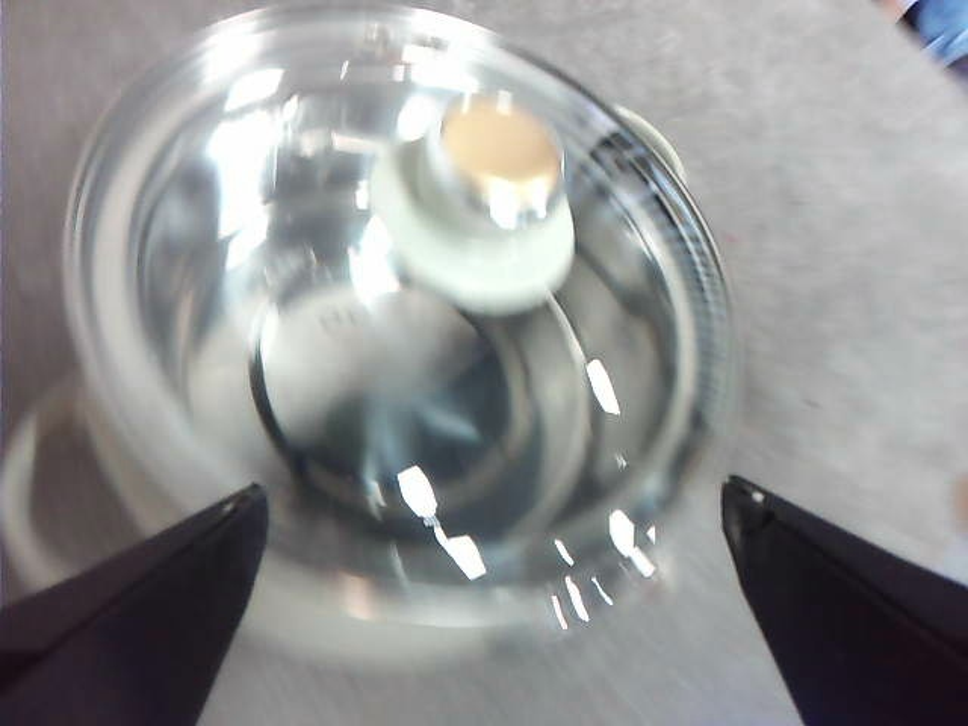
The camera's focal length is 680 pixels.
**Question:** How far does the hand need to go straight ahead to be even with the lid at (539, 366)?
**Answer:** 23.0cm

